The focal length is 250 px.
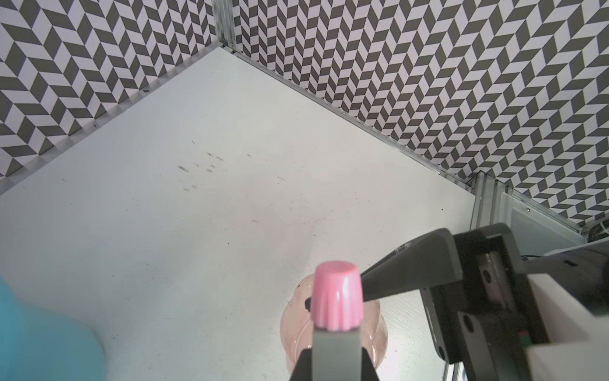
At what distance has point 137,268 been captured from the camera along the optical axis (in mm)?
365

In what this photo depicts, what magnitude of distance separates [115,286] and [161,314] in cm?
7.6

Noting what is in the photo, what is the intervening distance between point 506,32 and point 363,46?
250mm

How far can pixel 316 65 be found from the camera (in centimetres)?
63.2

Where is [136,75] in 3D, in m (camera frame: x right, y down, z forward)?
(-0.337, -0.215, 0.528)

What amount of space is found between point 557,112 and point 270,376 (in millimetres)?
637

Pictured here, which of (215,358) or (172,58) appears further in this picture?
(172,58)

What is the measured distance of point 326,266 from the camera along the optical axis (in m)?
0.079

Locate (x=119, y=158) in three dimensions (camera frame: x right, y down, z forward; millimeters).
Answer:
(-324, -50, 453)

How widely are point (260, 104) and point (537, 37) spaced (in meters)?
0.505

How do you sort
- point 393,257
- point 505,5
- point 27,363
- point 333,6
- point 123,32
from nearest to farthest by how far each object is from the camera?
point 393,257 < point 27,363 < point 505,5 < point 123,32 < point 333,6

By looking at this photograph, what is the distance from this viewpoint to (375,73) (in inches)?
22.48

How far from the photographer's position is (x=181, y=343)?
0.327 metres

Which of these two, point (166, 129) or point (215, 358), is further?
point (166, 129)

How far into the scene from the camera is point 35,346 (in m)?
0.175

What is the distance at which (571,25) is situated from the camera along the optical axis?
14.55 inches

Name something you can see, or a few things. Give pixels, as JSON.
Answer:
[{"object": "pink nozzle", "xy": [337, 300]}]

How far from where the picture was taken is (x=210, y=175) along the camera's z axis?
464 millimetres
